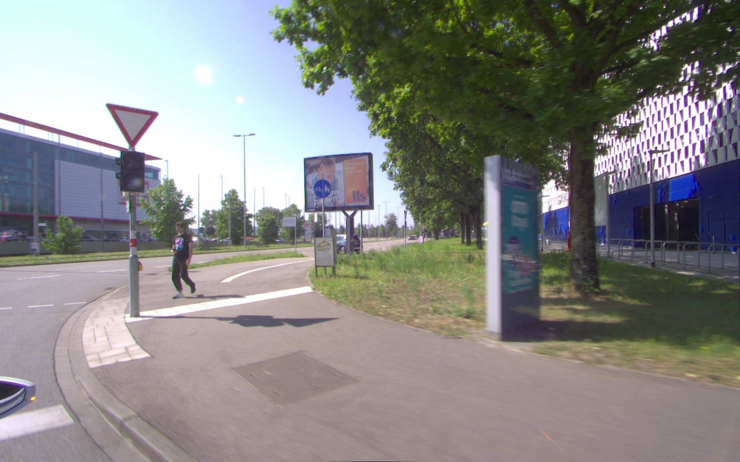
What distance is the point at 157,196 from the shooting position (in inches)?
2123

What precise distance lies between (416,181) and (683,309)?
26.1m

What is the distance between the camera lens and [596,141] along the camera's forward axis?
837cm

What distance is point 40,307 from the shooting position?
8.31 meters

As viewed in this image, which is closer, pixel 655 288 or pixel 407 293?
pixel 407 293

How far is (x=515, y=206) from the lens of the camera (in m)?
5.41

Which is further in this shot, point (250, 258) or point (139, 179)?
point (250, 258)

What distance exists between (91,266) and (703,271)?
81.6 ft

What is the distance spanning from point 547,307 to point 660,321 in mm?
1854

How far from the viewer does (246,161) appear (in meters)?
41.6

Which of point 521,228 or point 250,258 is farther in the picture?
point 250,258

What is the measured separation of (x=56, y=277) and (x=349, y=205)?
12241 mm

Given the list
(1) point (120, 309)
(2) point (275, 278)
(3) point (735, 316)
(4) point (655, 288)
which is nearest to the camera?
(3) point (735, 316)

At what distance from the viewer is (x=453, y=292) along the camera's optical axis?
9.13m

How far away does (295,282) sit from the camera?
36.2 ft

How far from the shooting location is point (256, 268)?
15.6 meters

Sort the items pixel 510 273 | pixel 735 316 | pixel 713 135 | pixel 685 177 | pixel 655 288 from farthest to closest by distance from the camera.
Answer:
1. pixel 685 177
2. pixel 713 135
3. pixel 655 288
4. pixel 735 316
5. pixel 510 273

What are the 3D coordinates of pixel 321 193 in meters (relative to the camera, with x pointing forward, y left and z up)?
(11.87, 1.54, 1.36)

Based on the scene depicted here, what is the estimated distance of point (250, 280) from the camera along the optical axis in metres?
11.7

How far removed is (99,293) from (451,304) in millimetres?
9509

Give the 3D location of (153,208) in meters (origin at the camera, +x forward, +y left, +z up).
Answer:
(54.62, 31.24, 4.12)

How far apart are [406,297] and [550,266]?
965 cm

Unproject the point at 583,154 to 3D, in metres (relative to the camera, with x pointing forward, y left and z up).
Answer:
(8.27, -4.66, 1.75)
